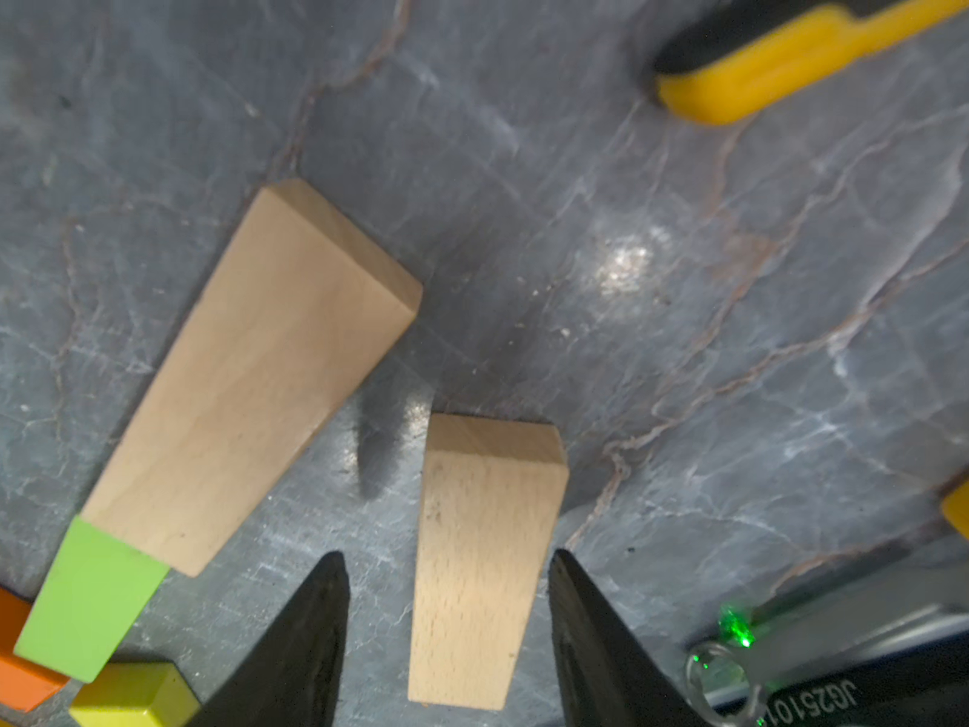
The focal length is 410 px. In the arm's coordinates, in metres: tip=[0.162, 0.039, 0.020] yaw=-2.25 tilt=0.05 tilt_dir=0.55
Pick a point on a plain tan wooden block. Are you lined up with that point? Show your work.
Plain tan wooden block: at (482, 552)
Spot straight below the gripper: (453, 571)
Gap right in the picture ≈ 0.006 m
Gap up in the picture ≈ 0.006 m
Picture right, in the arm's axes = (cos(yaw), sin(yaw)) = (cos(-2.25), sin(-2.25)) = (-0.628, -0.778)
Picture up, in the arm's axes = (-sin(yaw), cos(yaw)) = (0.778, -0.628)
Move = gap right × picture right + gap up × picture up = 0.006 × (-0.628, -0.778) + 0.006 × (0.778, -0.628) = (0.001, -0.008) m
Target = tip + move = (0.162, 0.039) + (0.001, -0.008) = (0.163, 0.031) m
Distance to move = √(0.001² + (-0.008)²) = 0.008 m
Lined up (within 0.02 m)? 0.008 < 0.02, so yes
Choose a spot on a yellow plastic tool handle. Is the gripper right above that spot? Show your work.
Yellow plastic tool handle: at (760, 83)
Spot straight below the gripper: (453, 571)
Gap right in the picture ≈ 0.039 m
Gap up in the picture ≈ 0.093 m
Picture right, in the arm's axes = (cos(yaw), sin(yaw)) = (cos(-2.25), sin(-2.25)) = (-0.628, -0.778)
Picture up, in the arm's axes = (-sin(yaw), cos(yaw)) = (0.778, -0.628)
Move = gap right × picture right + gap up × picture up = 0.039 × (-0.628, -0.778) + 0.093 × (0.778, -0.628) = (0.048, -0.089) m
Target = tip + move = (0.162, 0.039) + (0.048, -0.089) = (0.210, -0.050) m
Distance to move = √(0.048² + (-0.089)²) = 0.101 m
Lined up (within 0.02 m)? 0.101 ≥ 0.02, so no
